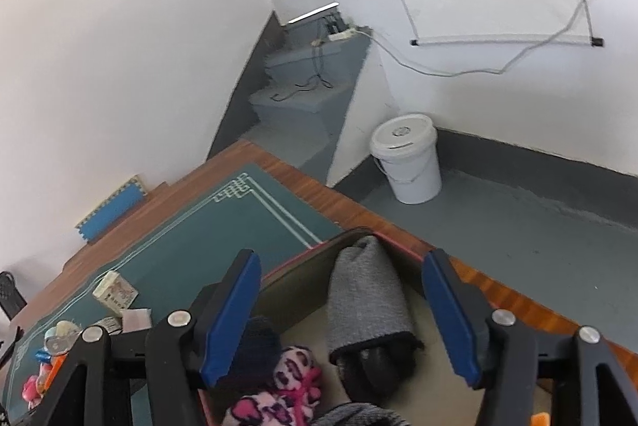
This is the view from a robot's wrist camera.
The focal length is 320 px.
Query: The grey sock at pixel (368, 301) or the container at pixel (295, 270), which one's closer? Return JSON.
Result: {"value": "grey sock"}
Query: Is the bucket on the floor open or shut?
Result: Shut, with its lid on.
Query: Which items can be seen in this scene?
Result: The scene contains a lidded white bucket, a table with a green mat, a bin holding socks or similar knitted items, a blue object against the wall, several small colourful objects, grey steps, a cable and a gripper.
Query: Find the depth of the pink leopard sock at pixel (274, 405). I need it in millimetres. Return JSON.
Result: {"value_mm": 155}
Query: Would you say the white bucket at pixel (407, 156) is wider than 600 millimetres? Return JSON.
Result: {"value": false}
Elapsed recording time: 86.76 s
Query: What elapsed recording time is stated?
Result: 86.76 s
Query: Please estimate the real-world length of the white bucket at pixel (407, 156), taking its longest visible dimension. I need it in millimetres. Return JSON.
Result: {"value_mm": 426}
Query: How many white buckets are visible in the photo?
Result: There is one white bucket visible.
